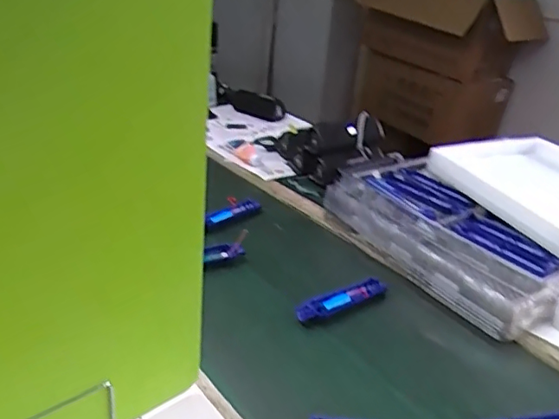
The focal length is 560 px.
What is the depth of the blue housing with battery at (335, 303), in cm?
83.6
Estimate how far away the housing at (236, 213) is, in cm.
107.7
